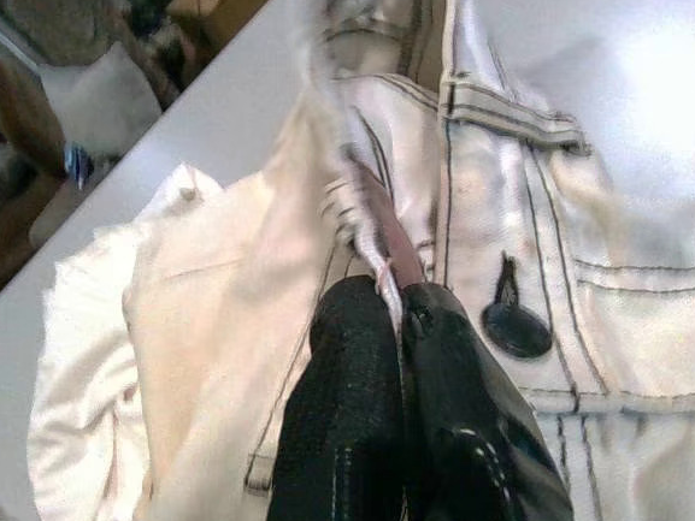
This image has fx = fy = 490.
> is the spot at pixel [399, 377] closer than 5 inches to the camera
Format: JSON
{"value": true}
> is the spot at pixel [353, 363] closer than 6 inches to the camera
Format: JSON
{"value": true}
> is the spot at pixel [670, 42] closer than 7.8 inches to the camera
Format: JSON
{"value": false}
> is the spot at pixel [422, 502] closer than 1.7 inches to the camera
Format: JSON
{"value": false}
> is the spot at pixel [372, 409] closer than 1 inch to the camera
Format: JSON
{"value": false}
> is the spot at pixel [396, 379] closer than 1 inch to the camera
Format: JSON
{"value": false}
